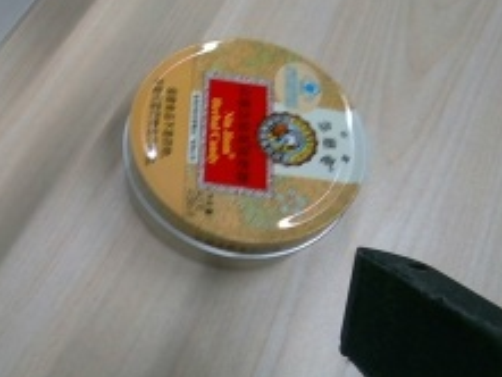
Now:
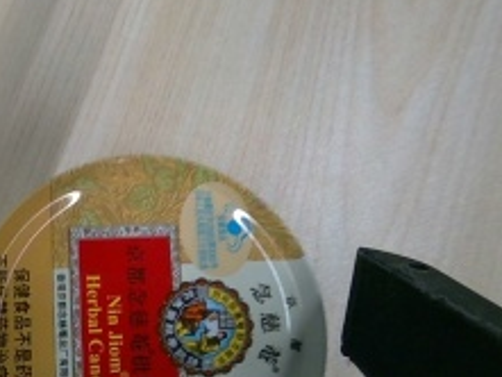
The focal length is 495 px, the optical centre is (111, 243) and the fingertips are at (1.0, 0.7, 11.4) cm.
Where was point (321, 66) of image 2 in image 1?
[371, 37]
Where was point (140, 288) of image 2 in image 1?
[246, 110]
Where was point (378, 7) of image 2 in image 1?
[412, 11]
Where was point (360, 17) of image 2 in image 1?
[399, 14]
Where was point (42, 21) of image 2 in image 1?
out of view
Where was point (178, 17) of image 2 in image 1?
out of view
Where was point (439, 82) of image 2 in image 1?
[454, 60]
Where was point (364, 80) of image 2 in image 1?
[400, 50]
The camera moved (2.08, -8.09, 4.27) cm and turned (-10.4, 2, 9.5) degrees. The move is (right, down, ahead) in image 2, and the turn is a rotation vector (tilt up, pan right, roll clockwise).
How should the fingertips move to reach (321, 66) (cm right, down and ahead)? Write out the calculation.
Same point in image 1: (371, 37)
Lens distortion: small
Corrected for the turn = (371, 37) rotated by (10.4, -2, -9.5) degrees = (328, -118)
Parallax in y = -118 - 66 = -184 px
Pixels from centre = -118 - 243 = -361 px
Depth = (focal length * move down - pixels from centre * move ahead) / parallax = (495 * (-8.09) - (-361) * 4.27) / (-184) = (-4004.55 - (-1541.47)) / (-184) = -2463.08 / (-184) = 13.4 cm
Right of the camera = (x - centre x) * depth / focal length = (321 - 111) * 13.4 / 495 = 5.7 cm
Down from the camera = (y - centre y) * depth / focal length = (66 - 243) * 13.4 / 495 = -4.8 cm
Offset = (right, down, depth) - fingertips = (5.7, -4.8, 13.4) - (1.0, 0.7, 11.4) = (4.7, -5.5, 2.0) cm
Would closing now pinch that exact spot? no
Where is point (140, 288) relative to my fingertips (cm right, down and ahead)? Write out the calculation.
Same point in image 1: (246, 110)
Lens distortion: small
Corrected for the turn = (246, 110) rotated by (10.4, -2, -9.5) degrees = (204, -12)
Parallax in y = -12 - 288 = -300 px
Pixels from centre = -12 - 243 = -255 px
Depth = (focal length * move down - pixels from centre * move ahead) / parallax = (495 * (-8.09) - (-255) * 4.27) / (-300) = (-4004.55 - (-1088.85)) / (-300) = -2915.7 / (-300) = 9.7 cm
Right of the camera = (x - centre x) * depth / focal length = (140 - 111) * 9.7 / 495 = 0.6 cm
Down from the camera = (y - centre y) * depth / focal length = (288 - 243) * 9.7 / 495 = 0.9 cm
Offset = (right, down, depth) - fingertips = (0.6, 0.9, 9.7) - (1.0, 0.7, 11.4) = (-0.4, 0.2, -1.7) cm
Would closing now pinch that exact spot? yes
